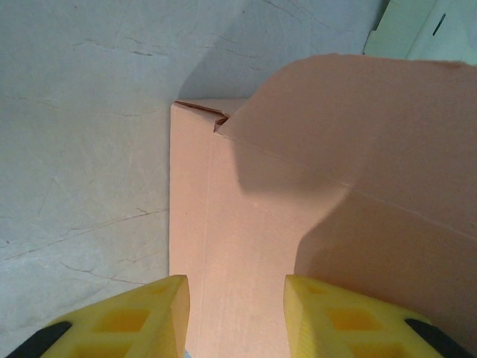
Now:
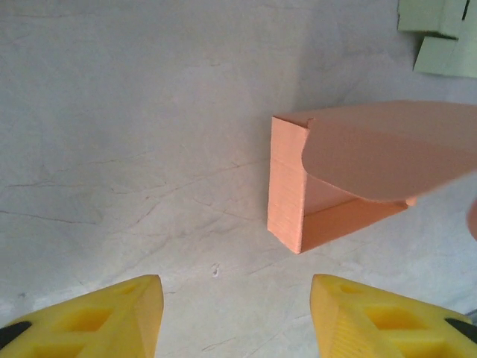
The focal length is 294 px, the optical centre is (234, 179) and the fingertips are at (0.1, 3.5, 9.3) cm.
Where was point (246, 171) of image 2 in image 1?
[157, 221]
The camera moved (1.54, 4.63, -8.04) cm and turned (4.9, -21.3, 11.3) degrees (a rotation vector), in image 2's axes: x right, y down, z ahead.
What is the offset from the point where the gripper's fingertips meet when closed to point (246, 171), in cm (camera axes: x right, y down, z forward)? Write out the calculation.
Match in image 1: (157, 221)
Lens distortion: small
Without the rotation = (157, 221) rotated by (-4.9, 21.3, -11.3) degrees = (279, 249)
Disparity in y = 249 - 171 = 78 px
Pixels from centre = 249 - 179 = 70 px
Depth = (focal length * move down - pixels from centre * move ahead) / disparity = (294 * 4.63 - 70 * (-8.04)) / 78 = (1361.22 - (-562.8)) / 78 = 1924.02 / 78 = 24.7 cm
Right of the camera = (x - centre x) * depth / focal length = (246 - 234) * 24.7 / 294 = 1.0 cm
Down from the camera = (y - centre y) * depth / focal length = (171 - 179) * 24.7 / 294 = -0.7 cm
From the fingertips = (right, down, depth) - fingertips = (1.0, -0.7, 24.7) - (0.1, 3.5, 9.3) = (0.9, -4.2, 15.4) cm
Between the fingers? no
